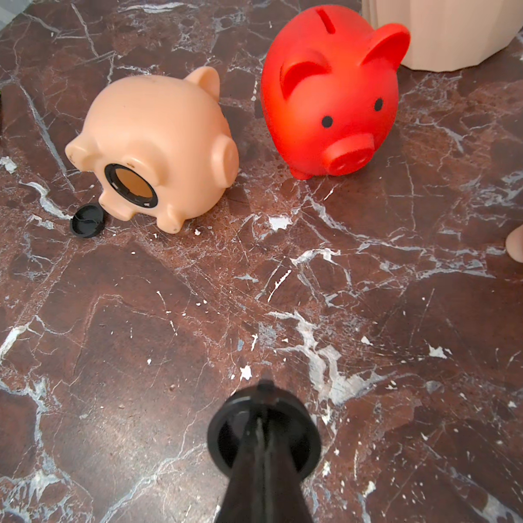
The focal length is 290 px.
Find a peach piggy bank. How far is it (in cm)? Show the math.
Location: (155, 144)
Endpoints: (89, 170), (230, 135)
Size in pixels = √((230 - 89)² + (170 - 135)²) = 145 px
True size ≈ 11.2 cm
Distance = focal length · true size / size in pixels = 290 · 11.2 / 145 = 22.4 cm
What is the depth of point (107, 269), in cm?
28.1
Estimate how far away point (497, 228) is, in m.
0.240
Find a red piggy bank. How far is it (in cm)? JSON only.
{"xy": [329, 80], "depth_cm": 19.2}
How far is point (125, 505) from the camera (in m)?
0.213
